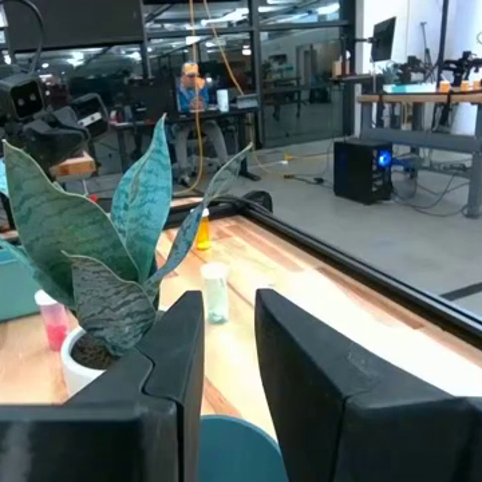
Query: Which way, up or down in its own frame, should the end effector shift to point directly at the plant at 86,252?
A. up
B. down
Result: B. down
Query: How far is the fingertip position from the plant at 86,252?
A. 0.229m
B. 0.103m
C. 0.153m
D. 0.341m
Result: C. 0.153m
